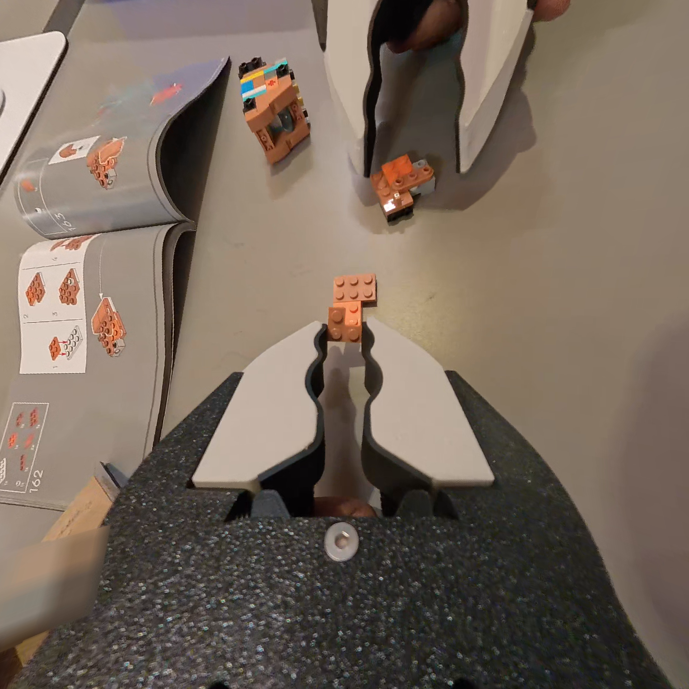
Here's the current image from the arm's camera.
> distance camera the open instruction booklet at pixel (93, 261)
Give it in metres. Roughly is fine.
0.19 metres.
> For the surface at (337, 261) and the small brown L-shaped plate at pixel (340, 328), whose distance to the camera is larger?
The surface at (337, 261).
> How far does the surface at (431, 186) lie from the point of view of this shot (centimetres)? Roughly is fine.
17 centimetres.
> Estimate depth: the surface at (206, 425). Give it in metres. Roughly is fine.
0.08 metres.
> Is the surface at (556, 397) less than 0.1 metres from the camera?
Nope.
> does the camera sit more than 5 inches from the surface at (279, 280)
Yep.
